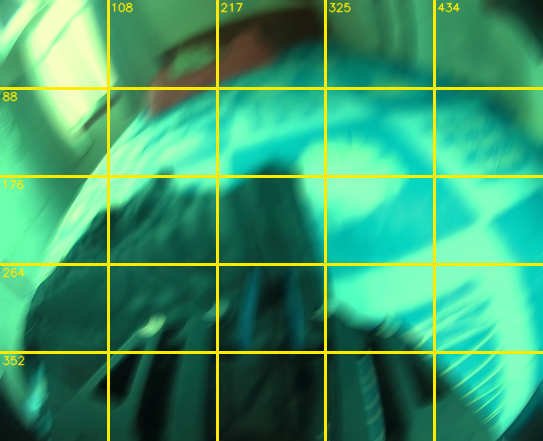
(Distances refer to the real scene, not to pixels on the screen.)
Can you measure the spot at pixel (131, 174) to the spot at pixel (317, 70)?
65.7 cm

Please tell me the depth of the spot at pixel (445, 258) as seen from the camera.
13.0 cm

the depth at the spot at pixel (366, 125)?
27.2 cm

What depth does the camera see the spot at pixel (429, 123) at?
23.6 cm

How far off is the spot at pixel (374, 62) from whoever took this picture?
50.6 cm

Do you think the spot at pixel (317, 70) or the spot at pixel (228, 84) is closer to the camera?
the spot at pixel (317, 70)

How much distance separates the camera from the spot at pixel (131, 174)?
44.7 cm

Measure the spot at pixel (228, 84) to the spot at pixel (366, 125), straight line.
72.8 cm

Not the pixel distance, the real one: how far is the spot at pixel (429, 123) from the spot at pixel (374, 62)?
49.3 cm

